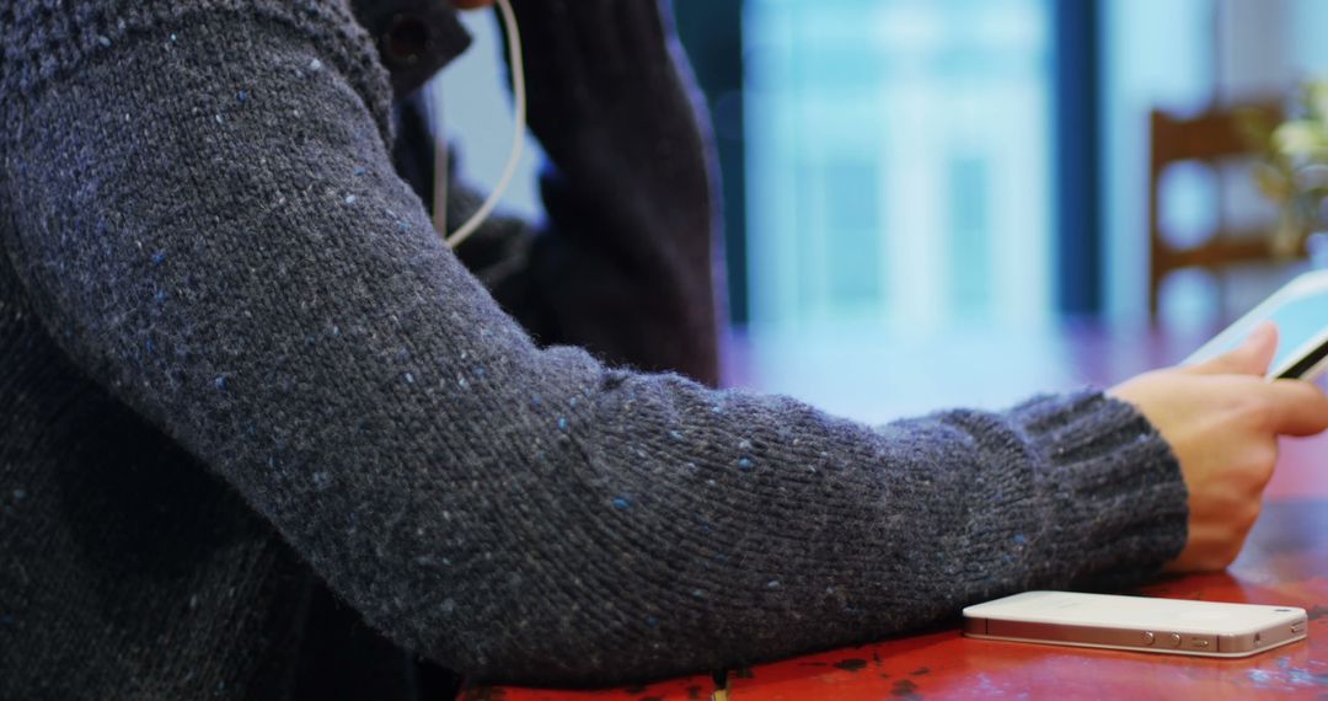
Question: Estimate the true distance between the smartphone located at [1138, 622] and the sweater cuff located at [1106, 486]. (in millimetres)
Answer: It's about 88 millimeters.

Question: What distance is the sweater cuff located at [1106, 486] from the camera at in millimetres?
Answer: The camera is 749 millimeters from the sweater cuff located at [1106, 486].

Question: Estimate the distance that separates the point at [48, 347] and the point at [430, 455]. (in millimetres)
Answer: About 183 millimeters, straight-line.

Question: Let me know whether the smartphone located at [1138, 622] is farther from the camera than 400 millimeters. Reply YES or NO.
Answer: YES

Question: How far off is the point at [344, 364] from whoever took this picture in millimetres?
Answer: About 642 millimeters from the camera.

